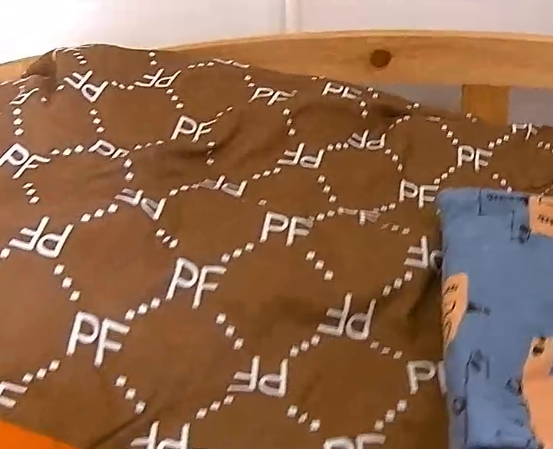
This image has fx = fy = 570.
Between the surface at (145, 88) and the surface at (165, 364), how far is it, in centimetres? Approx. 25.4 centimetres
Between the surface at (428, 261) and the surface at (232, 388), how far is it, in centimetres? Approx. 15.4 centimetres
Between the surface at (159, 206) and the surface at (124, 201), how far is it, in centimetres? Approx. 2.6 centimetres
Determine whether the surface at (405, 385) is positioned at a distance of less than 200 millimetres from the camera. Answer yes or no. No
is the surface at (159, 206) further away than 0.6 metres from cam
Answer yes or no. No
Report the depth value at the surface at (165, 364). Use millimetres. Approx. 309 millimetres
